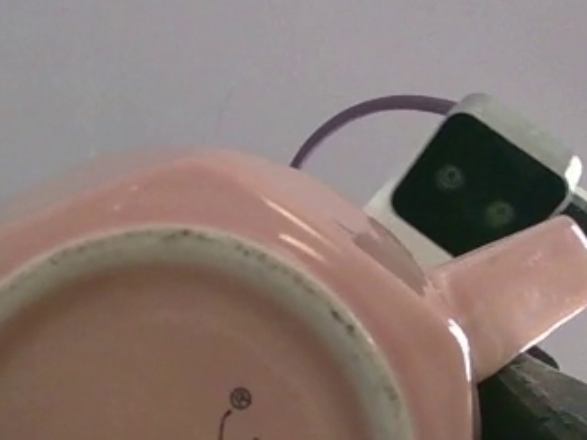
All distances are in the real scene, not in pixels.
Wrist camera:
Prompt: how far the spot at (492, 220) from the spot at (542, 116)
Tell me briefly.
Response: 47.6cm or so.

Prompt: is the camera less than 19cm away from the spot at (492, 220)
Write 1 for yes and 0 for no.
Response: 0

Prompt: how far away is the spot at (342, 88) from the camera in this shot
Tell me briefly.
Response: About 68.8cm.

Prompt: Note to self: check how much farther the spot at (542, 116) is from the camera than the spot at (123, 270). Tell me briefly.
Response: Estimated 61.8cm.

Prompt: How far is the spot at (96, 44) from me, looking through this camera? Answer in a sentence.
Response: That's 68.7cm.

